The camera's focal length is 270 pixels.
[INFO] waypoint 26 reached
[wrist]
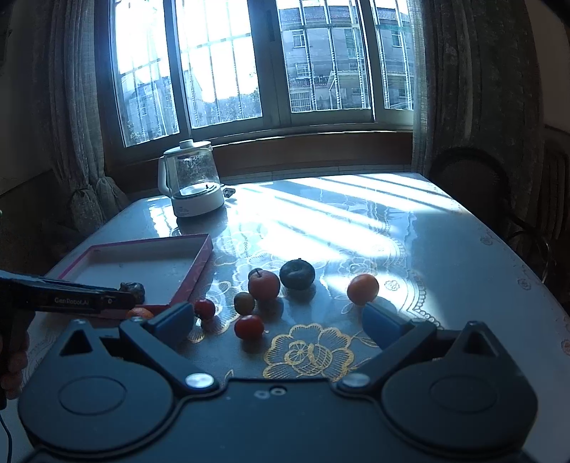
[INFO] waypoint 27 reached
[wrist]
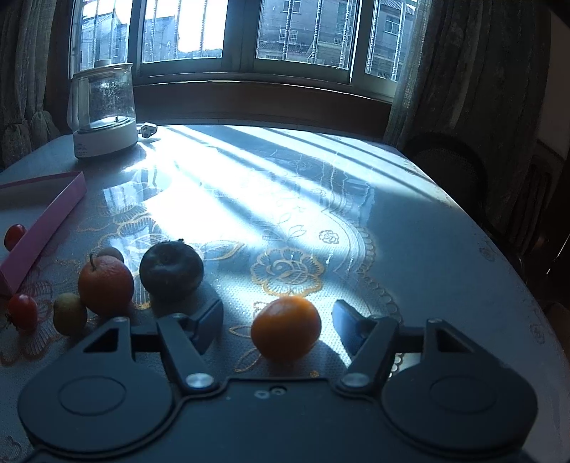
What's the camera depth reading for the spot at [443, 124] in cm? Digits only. 83.7
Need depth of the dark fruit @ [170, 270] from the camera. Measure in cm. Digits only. 15.9
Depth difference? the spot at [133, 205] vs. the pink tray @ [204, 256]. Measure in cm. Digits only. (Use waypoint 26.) 40.0
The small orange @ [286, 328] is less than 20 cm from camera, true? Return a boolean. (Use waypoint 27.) True
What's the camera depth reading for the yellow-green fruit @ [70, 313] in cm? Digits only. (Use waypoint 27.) 12.1
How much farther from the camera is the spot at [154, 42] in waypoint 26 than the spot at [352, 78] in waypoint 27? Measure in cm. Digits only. 14.3
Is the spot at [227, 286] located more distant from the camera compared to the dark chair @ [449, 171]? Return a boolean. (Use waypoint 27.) False
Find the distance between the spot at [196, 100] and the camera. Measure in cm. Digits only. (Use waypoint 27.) 88.3
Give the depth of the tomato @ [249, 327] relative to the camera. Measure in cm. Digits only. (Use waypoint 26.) 26.3
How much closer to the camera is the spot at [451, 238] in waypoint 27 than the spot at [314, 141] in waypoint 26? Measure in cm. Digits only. 82.6
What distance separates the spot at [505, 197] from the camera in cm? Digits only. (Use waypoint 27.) 87.1
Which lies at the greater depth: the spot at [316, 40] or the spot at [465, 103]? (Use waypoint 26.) spot at [316, 40]
